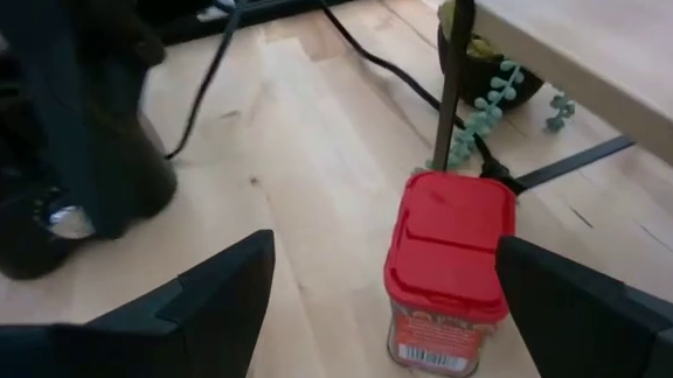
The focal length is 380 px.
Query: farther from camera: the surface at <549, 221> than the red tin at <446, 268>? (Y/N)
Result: Y.
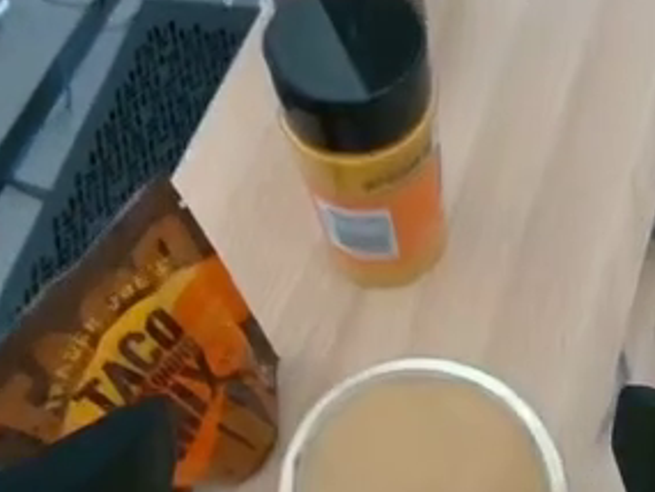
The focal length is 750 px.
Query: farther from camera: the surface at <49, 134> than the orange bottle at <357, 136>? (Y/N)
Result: Y.
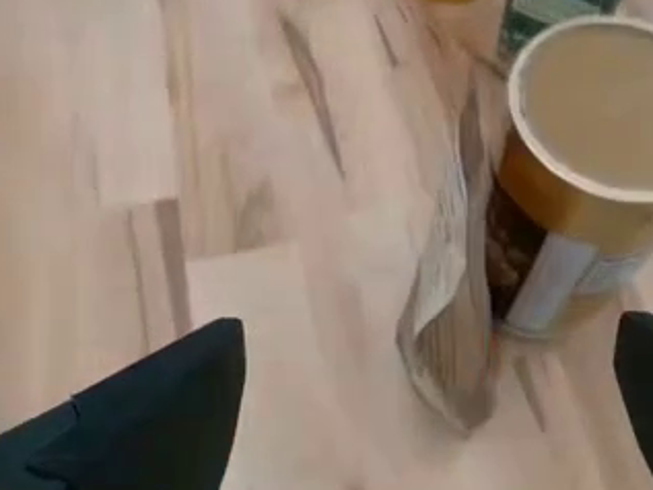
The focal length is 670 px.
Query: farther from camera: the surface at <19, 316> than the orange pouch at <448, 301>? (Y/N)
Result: Y.
